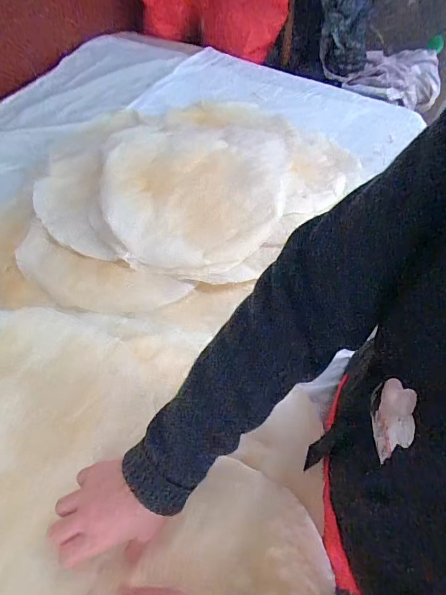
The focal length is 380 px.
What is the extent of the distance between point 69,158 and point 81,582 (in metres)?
0.741

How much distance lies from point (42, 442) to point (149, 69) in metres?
1.009

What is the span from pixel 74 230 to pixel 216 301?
29.5cm

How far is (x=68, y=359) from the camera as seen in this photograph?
1.673ft

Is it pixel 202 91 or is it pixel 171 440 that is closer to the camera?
pixel 171 440

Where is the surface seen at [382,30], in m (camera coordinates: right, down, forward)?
(0.766, -1.286, 1.850)

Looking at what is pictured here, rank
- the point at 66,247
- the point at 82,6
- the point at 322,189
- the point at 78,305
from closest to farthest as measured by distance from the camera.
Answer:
1. the point at 78,305
2. the point at 66,247
3. the point at 322,189
4. the point at 82,6

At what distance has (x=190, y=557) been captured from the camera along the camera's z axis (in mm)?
414

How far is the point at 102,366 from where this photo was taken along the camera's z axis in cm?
51.8

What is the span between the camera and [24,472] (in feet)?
1.428

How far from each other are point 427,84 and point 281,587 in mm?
1729

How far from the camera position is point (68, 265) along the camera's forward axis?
0.663 meters

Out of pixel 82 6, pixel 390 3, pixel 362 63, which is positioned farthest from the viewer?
pixel 390 3

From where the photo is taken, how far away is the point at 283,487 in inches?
17.94

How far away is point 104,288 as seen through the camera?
2.094 ft

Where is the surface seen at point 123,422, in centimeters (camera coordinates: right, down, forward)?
(-12.7, 15.8, 48.9)

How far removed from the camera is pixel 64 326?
1.747ft

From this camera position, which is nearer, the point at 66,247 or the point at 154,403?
the point at 154,403

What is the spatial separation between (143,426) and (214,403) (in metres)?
0.183

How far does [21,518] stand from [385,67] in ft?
5.619

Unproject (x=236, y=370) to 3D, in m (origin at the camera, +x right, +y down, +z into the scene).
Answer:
(0.012, 0.065, 0.343)

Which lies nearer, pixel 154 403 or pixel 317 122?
pixel 154 403

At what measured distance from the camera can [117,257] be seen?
670mm
